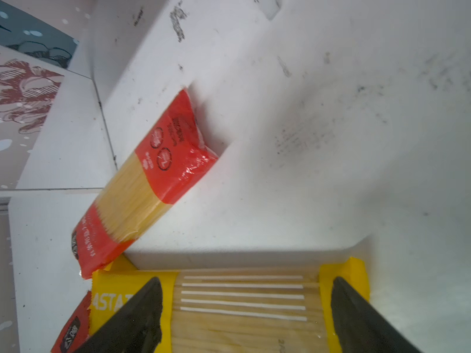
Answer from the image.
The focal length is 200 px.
Operator: whats the distance gripper tips -> the yellow PASTATIME pack at pixel (116, 286)
Report lengths in mm. Reply in plain English.
Robot: Around 203 millimeters to the yellow PASTATIME pack at pixel (116, 286).
